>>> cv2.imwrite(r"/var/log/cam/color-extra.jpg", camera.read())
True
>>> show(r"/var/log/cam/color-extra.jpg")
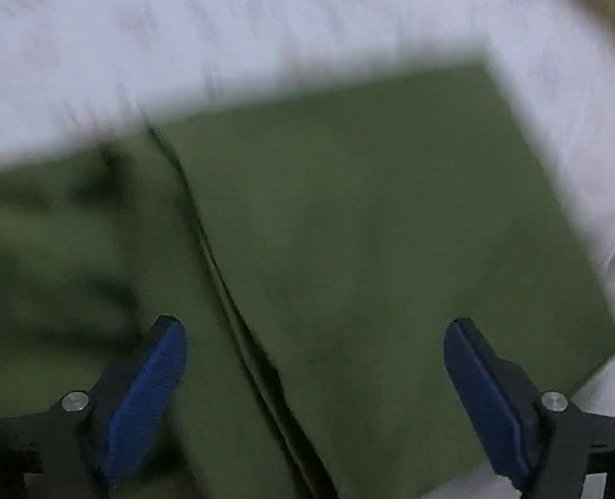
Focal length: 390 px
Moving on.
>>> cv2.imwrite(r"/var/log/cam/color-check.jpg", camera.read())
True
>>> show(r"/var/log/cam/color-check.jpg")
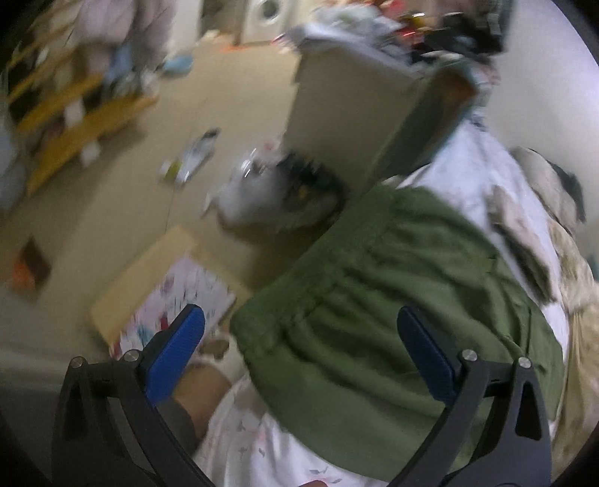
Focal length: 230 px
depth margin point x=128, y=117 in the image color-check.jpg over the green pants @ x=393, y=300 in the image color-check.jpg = 48.8 centimetres
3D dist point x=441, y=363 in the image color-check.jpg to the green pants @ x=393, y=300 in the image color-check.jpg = 13.3 centimetres
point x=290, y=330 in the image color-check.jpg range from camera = 18.7 centimetres
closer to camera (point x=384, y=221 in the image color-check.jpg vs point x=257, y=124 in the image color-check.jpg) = point x=384, y=221 in the image color-check.jpg
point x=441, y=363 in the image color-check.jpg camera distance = 6.4 centimetres
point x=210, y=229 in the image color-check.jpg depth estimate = 70.3 centimetres
